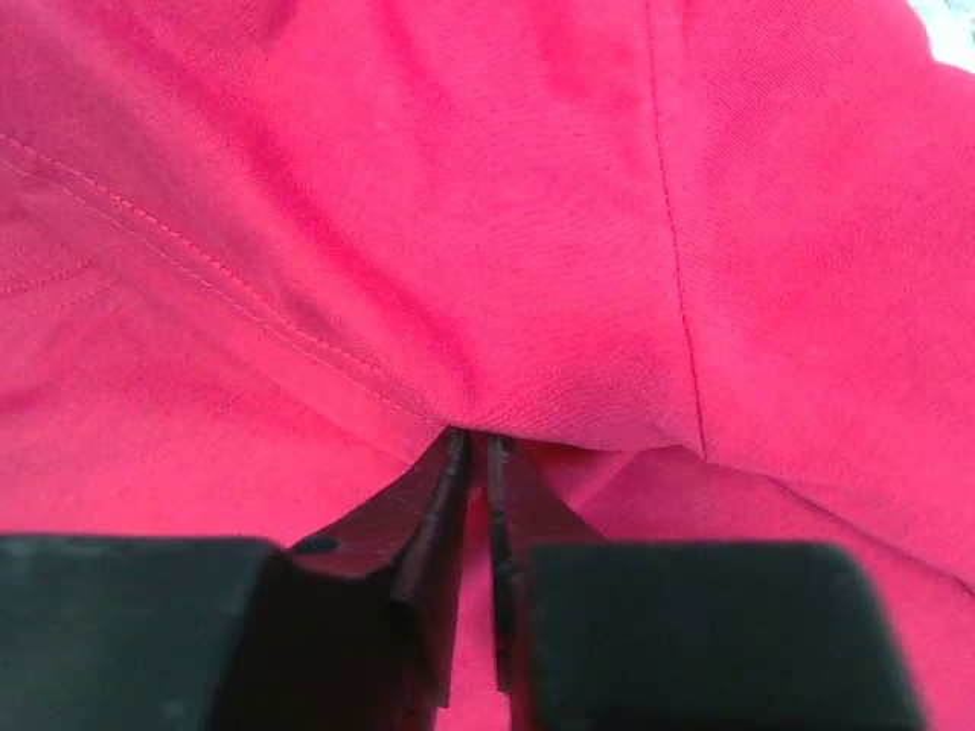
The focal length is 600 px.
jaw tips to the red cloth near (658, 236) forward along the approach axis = 1.9 cm.
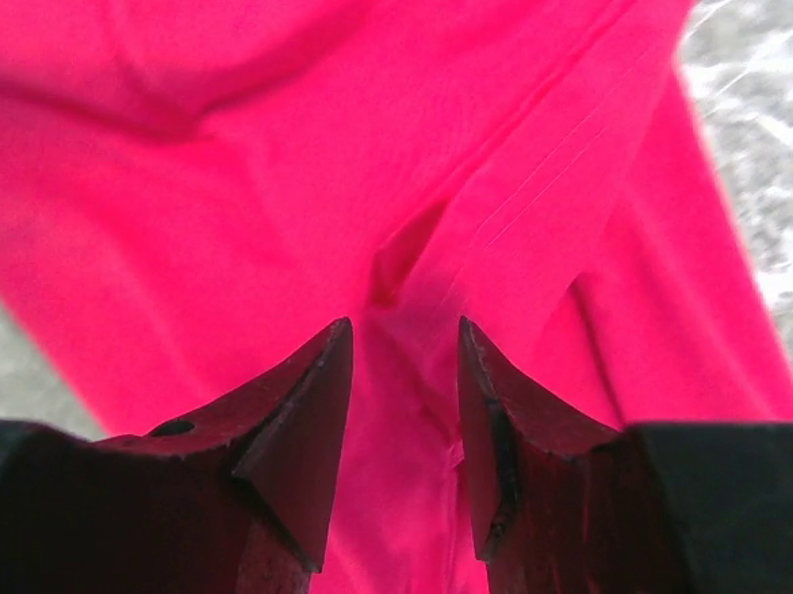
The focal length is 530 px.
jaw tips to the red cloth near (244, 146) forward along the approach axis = 4.8 cm.
